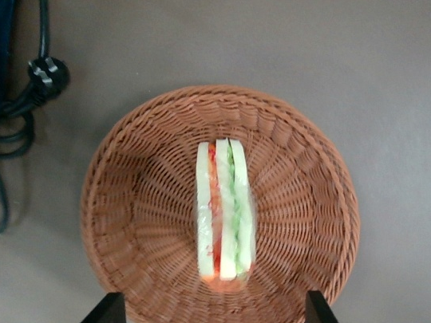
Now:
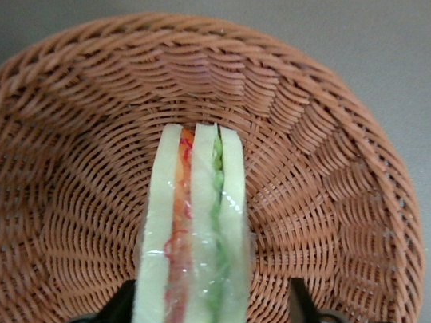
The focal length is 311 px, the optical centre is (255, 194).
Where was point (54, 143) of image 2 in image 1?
[136, 164]
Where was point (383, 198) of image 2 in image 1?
[326, 164]
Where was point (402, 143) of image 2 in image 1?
[342, 131]
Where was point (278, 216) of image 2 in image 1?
[272, 186]
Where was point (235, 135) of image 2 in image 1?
[238, 144]
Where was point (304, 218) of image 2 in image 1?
[288, 185]
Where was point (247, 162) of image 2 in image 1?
[249, 157]
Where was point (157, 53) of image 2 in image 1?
[191, 106]
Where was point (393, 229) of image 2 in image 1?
[335, 180]
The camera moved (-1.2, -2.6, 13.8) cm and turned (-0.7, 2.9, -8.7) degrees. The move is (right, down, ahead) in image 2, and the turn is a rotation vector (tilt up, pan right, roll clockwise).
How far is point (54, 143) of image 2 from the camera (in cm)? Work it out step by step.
In image 1: (136, 164)
Lens distortion: small
Corrected for the turn = (136, 164) rotated by (0.7, -2.9, 8.7) degrees = (124, 140)
Disparity in x = 124 − 54 = 70 px
Pixels from centre = 124 − 255 = -131 px
Depth = (focal length × move right − pixels from centre × move ahead) / disparity = (311 × (-1.2) − (-131) × 13.8) / 70 = (-373.2 − (-1807.8)) / 70 = 1434.6 / 70 = 20.5 cm
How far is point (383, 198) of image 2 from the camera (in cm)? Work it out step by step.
In image 1: (326, 164)
Lens distortion: small
Corrected for the turn = (326, 164) rotated by (0.7, -2.9, 8.7) degrees = (314, 170)
Disparity in x = 314 − 383 = -69 px
Pixels from centre = 314 − 255 = 59 px
Depth = (focal length × move right − pixels from centre × move ahead) / disparity = (311 × (-1.2) − 59 × 13.8) / (-69) = (-373.2 − 814.2) / (-69) = -1187.4 / (-69) = 17.2 cm
